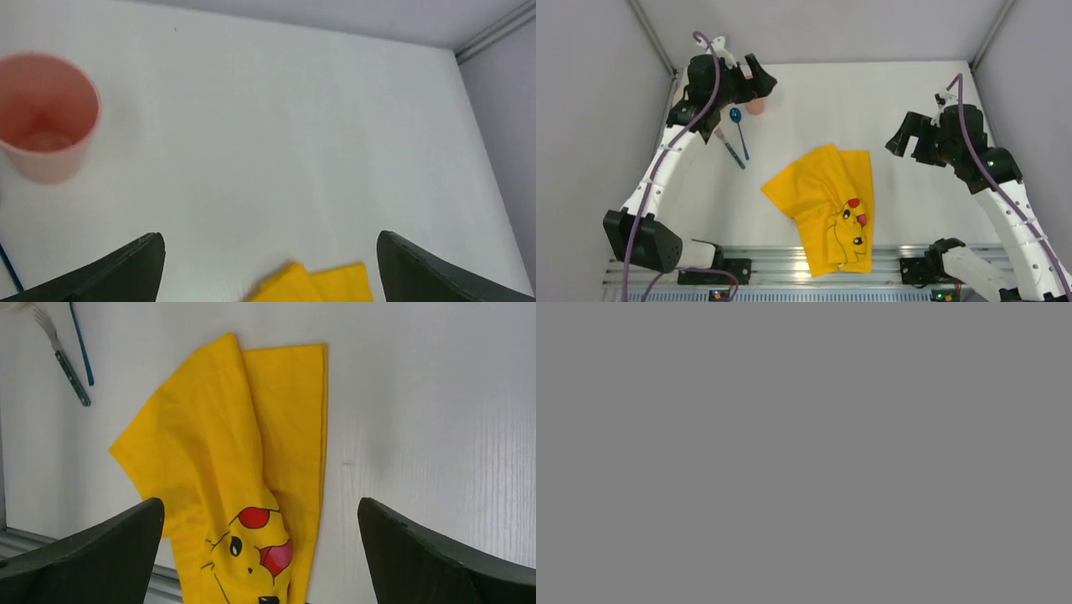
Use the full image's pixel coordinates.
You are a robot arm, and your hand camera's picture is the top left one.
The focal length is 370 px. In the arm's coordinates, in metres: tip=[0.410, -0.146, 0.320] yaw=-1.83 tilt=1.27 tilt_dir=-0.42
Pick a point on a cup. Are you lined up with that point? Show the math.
Cup: pixel (46, 120)
Going straight down, the gripper lands at: (145, 296)
Gap right in the picture ≈ -0.120 m
Gap up in the picture ≈ 0.157 m
Picture right, in the arm's axes = (cos(yaw), sin(yaw)) = (cos(-1.83), sin(-1.83)) = (-0.256, -0.967)
Picture up, in the arm's axes = (-sin(yaw), cos(yaw)) = (0.967, -0.256)
Move = gap right · picture right + gap up · picture up = -0.120 · (-0.256, -0.967) + 0.157 · (0.967, -0.256) = (0.183, 0.076) m
Goal = tip + move = (0.410, -0.146) + (0.183, 0.076) = (0.593, -0.070) m
Length of the move = √(0.183² + 0.076²) = 0.198 m
Lined up (within 0.02 m)? 0.198 ≥ 0.02, so no
